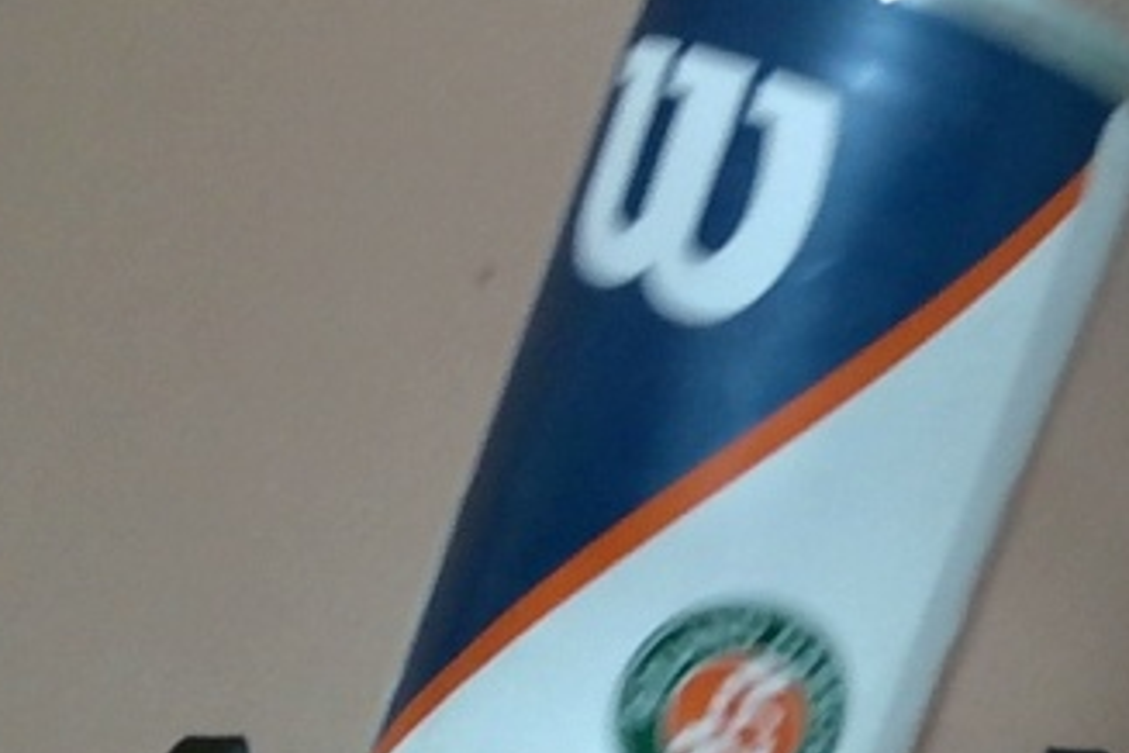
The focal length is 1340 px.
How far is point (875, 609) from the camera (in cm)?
16.2
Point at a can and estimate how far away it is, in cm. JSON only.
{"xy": [761, 374], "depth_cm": 15.7}
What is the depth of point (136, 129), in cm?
24.8
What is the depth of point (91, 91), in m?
0.249
